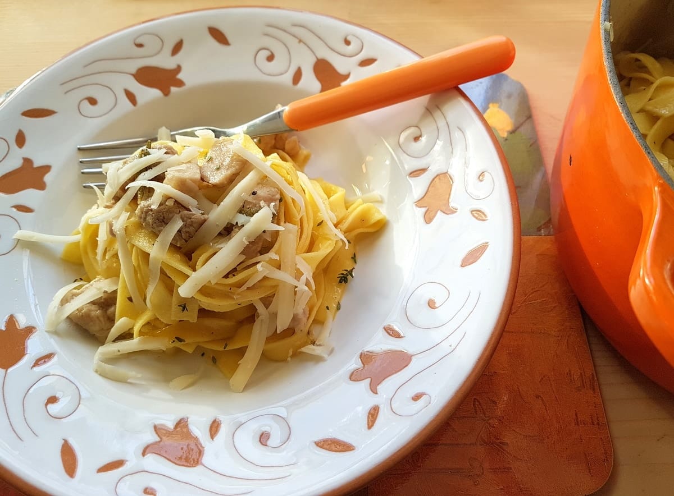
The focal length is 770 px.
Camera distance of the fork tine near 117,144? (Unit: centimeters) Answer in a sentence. The depth at the fork tine near 117,144 is 37 centimeters.
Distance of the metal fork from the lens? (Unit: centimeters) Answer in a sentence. The metal fork sits 35 centimeters from the camera.
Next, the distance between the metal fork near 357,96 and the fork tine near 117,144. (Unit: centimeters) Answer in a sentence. Measured in 3D, the distance from the metal fork near 357,96 to the fork tine near 117,144 is 12 centimeters.
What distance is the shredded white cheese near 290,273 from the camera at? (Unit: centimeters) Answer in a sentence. The distance between the lens and the shredded white cheese near 290,273 is 33 centimeters.
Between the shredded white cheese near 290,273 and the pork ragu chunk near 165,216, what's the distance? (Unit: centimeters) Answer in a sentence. The estimated distance from the pork ragu chunk near 165,216 to the shredded white cheese near 290,273 is 6 centimeters.
